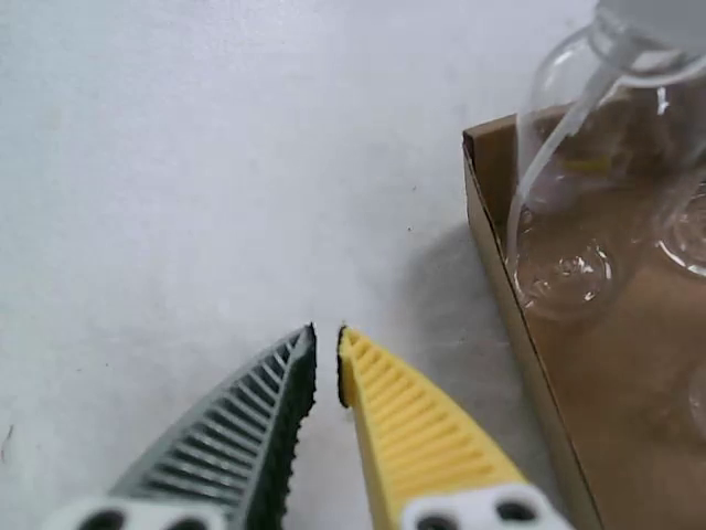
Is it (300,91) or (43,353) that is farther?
(300,91)

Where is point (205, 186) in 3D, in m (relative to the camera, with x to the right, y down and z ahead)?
(-0.073, -0.039, 0.245)

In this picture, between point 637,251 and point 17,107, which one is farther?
point 17,107

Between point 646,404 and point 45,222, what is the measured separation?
277 mm

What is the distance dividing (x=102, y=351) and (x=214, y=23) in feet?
0.684

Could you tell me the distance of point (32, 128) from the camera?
0.968ft

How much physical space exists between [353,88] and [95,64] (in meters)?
0.175

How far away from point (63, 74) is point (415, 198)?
24.9cm

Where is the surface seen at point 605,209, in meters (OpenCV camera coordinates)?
(0.095, -0.021, 0.189)

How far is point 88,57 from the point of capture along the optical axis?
12.51 inches

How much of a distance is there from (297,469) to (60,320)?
132mm

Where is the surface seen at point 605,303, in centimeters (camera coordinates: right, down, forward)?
(8.8, 1.3, 17.5)

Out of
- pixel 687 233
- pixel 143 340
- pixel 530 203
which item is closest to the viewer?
pixel 530 203

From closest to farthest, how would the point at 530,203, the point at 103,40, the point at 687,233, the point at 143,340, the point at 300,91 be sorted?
the point at 530,203
the point at 687,233
the point at 143,340
the point at 300,91
the point at 103,40

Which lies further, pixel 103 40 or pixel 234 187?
pixel 103 40

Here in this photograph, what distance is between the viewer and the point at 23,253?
24.9 centimetres

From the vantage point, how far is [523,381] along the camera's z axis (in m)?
0.170

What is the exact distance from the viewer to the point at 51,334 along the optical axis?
8.74 inches

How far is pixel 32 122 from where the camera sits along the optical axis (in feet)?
0.978

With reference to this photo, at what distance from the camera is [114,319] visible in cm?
21.9

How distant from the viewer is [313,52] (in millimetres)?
275

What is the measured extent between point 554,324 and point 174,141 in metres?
0.206

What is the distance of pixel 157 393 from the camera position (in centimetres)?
19.8
